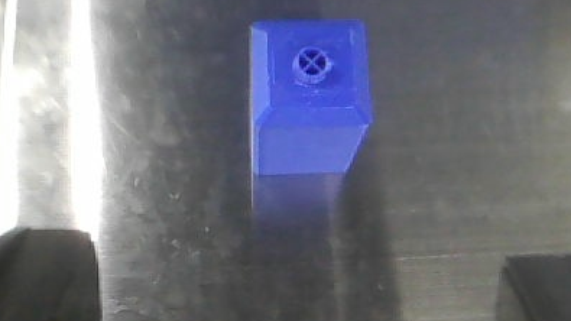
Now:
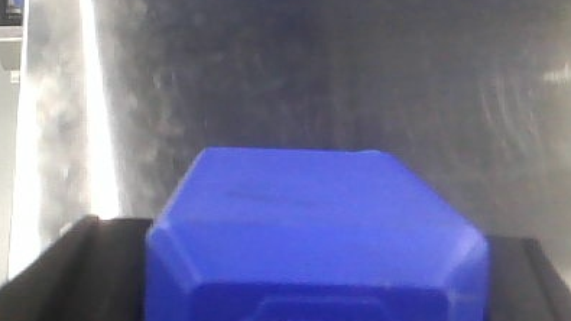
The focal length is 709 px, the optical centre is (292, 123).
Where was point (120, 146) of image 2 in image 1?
[111, 154]
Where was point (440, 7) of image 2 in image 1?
[458, 18]
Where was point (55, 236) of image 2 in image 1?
hidden
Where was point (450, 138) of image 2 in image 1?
[458, 166]
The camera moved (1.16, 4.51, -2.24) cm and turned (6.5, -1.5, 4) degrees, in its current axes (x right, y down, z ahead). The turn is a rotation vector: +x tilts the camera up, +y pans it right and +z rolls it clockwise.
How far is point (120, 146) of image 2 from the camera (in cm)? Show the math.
Match in image 1: (111, 154)
Lens distortion: small
With the camera's turn undone = (111, 154) rotated by (-6.5, 1.5, -4) degrees = (134, 247)
Disparity in y = 247 - 146 = 101 px
Pixels from centre = 247 - 123 = 124 px
Depth = (focal length × move down - pixels from centre × move ahead) / disparity = (709 × 4.51 - 124 × (-2.24)) / 101 = (3197.59 - (-277.76)) / 101 = 3475.35 / 101 = 34.4 cm
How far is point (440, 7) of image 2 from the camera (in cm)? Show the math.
Match in image 1: (458, 18)
Lens distortion: small
With the camera's turn undone = (458, 18) rotated by (-6.5, 1.5, -4) degrees = (471, 87)
Disparity in y = 87 - 7 = 80 px
Pixels from centre = 87 - 123 = -36 px
Depth = (focal length × move down - pixels from centre × move ahead) / disparity = (709 × 4.51 - (-36) × (-2.24)) / 80 = (3197.59 - 80.64) / 80 = 3116.95 / 80 = 39.0 cm
